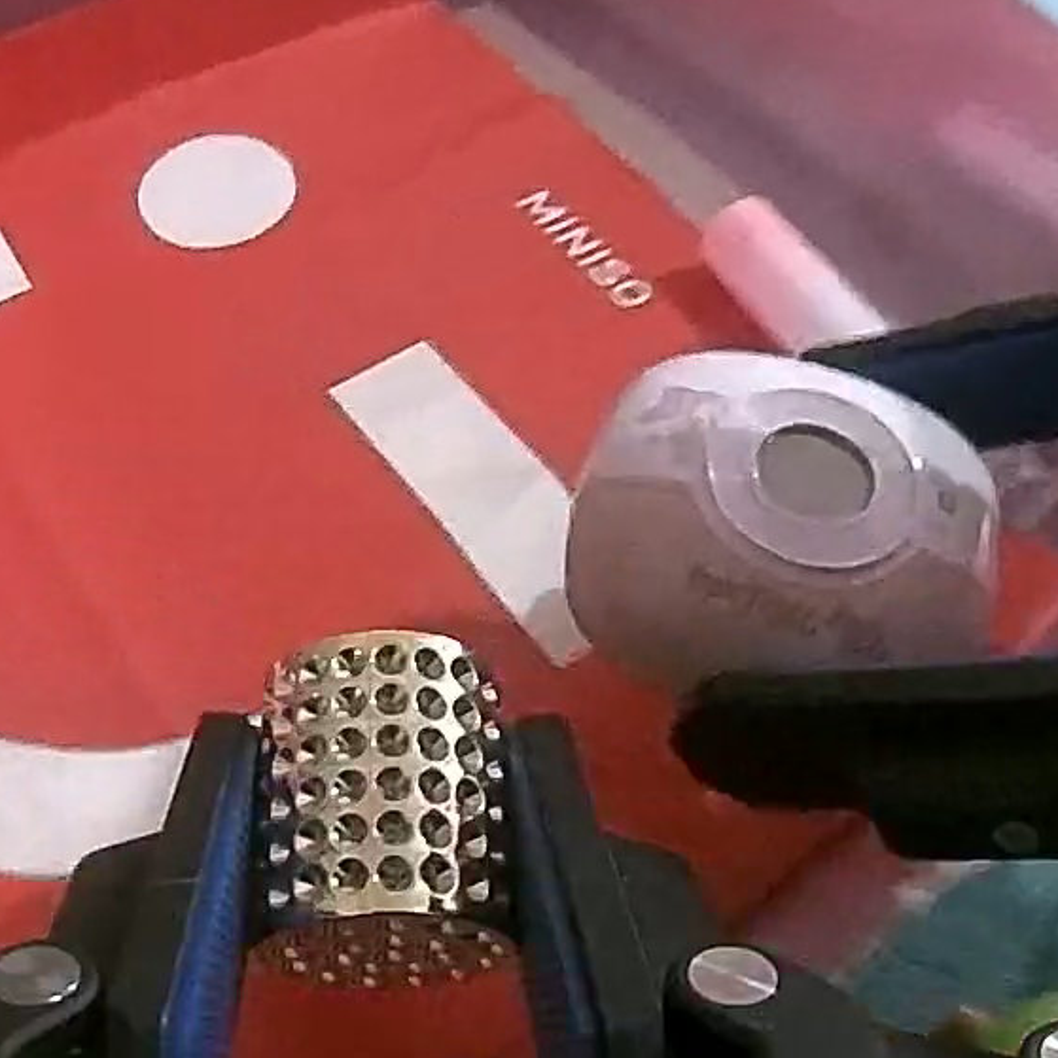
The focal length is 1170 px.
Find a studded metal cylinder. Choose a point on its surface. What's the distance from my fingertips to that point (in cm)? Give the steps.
Where the fingertips would meet: pixel (372, 759), depth ≈ 13.1 cm
Studded metal cylinder: pixel (388, 882), depth ≈ 9.9 cm
Ahead = object depth - fingertip depth = 9.9 - 13.1 = -3.2 cm
Right of the fingertips ≈ 0.2 cm
Down from the fingertips ≈ 0.3 cm
Total distance = √(ahead² + right² + down²) = √((-3.2)² + 0.2² + 0.3²) = 3.2 cm
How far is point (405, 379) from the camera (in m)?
0.204
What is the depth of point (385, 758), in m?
0.106
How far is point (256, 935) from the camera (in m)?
0.101
